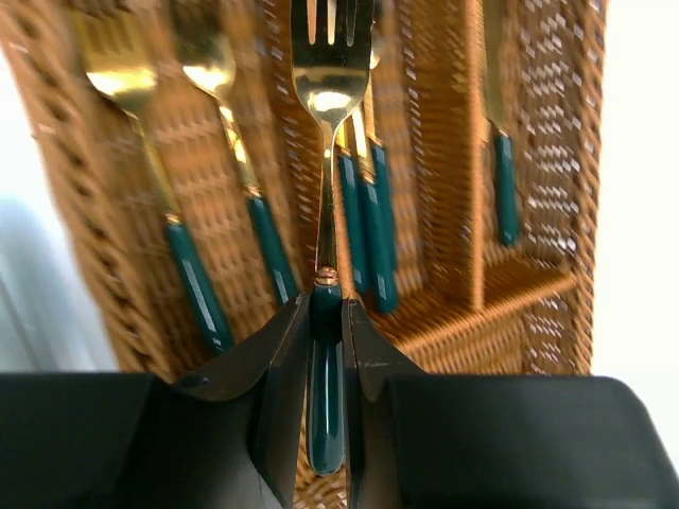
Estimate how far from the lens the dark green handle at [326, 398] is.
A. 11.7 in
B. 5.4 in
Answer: B
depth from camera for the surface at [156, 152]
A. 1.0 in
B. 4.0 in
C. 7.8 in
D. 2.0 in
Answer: C
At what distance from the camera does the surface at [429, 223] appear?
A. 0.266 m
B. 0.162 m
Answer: A
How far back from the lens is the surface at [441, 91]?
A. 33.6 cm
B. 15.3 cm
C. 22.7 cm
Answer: C
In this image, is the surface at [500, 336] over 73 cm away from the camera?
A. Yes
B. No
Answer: B
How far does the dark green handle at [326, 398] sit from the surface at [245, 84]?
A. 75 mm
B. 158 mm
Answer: B
